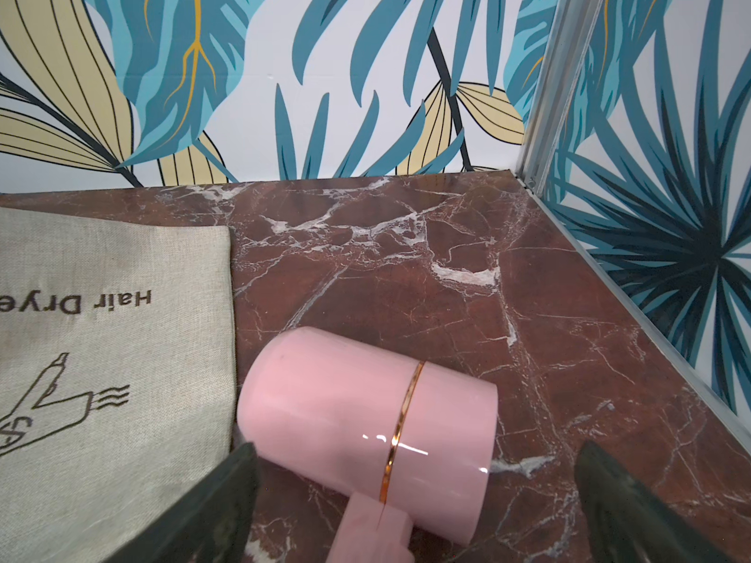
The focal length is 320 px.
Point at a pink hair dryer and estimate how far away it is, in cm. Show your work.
Position in the image: (378, 423)
Edges: (237, 420), (484, 494)
Size in pixels = sqrt((484 - 237)^2 + (494 - 420)^2) = 258 px
Physical size: about 11.4 cm
Distance from the camera = focal length * physical size / size in pixels = 320 * 11.4 / 258 = 14.1 cm
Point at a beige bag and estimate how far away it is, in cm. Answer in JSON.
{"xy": [105, 356], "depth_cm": 22.0}
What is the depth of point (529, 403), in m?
0.213
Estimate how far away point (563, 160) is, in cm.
44.2
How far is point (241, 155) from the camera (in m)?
0.404
